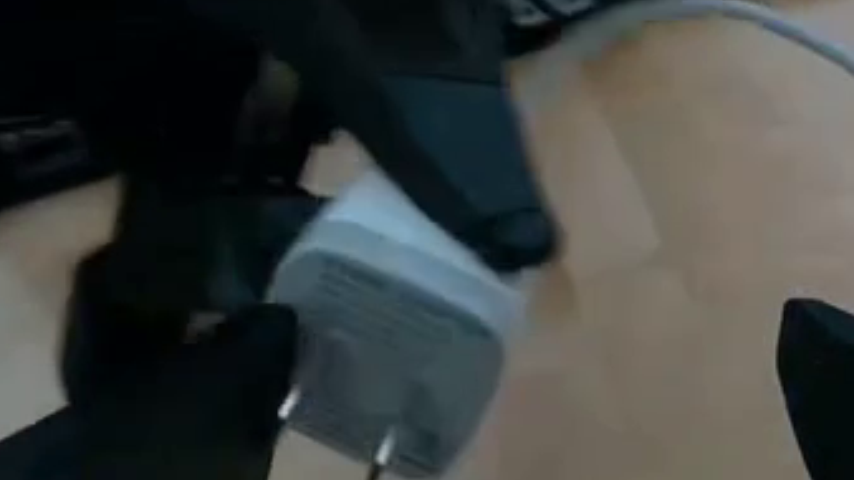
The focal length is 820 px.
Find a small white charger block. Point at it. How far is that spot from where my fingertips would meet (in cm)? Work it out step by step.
Where the fingertips would meet: pixel (526, 335), depth ≈ 10.9 cm
Small white charger block: pixel (397, 296), depth ≈ 10.1 cm
Ahead = object depth - fingertip depth = 10.1 - 10.9 = -0.8 cm
Right of the fingertips ≈ -1.7 cm
Down from the fingertips ≈ -0.6 cm
Straight-line distance = √(ahead² + right² + down²) = √((-0.8)² + (-1.7)² + (-0.6)²) = 2.0 cm
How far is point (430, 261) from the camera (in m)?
0.10
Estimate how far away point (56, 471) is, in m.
0.06
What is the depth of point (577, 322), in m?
0.34
